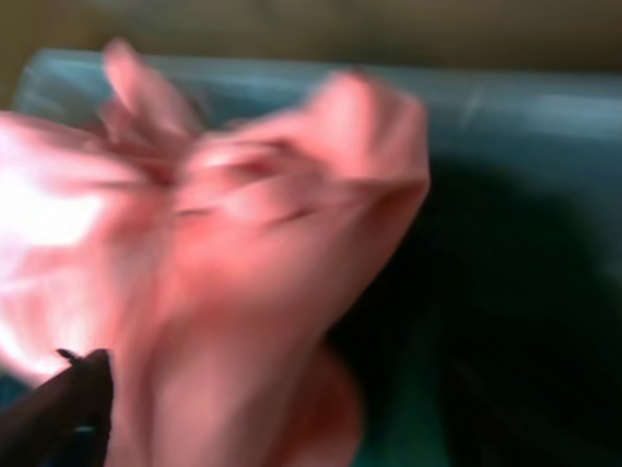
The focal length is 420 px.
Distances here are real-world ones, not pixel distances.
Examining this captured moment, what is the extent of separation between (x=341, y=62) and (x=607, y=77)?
0.541 feet

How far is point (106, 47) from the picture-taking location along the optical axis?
53.2cm

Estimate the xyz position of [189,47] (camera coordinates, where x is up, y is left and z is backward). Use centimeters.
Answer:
(19.4, 12.6, -42.7)

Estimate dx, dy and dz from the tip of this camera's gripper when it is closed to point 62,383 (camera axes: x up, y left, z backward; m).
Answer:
(0.007, 0.037, 0.022)

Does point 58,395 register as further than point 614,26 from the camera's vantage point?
No

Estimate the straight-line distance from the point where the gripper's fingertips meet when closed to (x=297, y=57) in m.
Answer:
0.304

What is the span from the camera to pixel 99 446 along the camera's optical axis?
8.4 cm

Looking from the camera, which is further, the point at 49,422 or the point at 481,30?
the point at 481,30

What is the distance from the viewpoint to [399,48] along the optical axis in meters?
0.293

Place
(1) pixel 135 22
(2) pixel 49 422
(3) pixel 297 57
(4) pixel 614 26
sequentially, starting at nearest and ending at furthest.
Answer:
(2) pixel 49 422 → (4) pixel 614 26 → (3) pixel 297 57 → (1) pixel 135 22

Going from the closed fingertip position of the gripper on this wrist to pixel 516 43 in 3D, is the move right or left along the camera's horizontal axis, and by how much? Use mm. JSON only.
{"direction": "right", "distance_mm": 127}

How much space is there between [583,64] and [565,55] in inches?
0.43

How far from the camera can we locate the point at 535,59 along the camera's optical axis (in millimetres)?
244

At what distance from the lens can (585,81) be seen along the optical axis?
0.229 metres

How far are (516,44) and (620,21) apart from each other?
0.046m

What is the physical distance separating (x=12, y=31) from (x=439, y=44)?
69.9cm

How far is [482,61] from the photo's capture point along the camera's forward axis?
26.0cm

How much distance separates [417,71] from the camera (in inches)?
11.10

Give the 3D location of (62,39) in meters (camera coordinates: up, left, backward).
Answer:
(0.301, 0.385, -0.617)

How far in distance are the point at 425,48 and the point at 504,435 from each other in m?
0.265

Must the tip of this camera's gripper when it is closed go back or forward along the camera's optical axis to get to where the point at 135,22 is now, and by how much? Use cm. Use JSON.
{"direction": "forward", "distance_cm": 40.8}

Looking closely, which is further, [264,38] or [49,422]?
[264,38]

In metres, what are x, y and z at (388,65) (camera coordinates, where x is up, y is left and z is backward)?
(0.116, -0.053, -0.295)

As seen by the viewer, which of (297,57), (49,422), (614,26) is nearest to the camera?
(49,422)

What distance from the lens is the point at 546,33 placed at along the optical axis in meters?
0.245

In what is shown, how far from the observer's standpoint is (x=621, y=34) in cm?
22.5

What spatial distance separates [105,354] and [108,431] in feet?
0.055
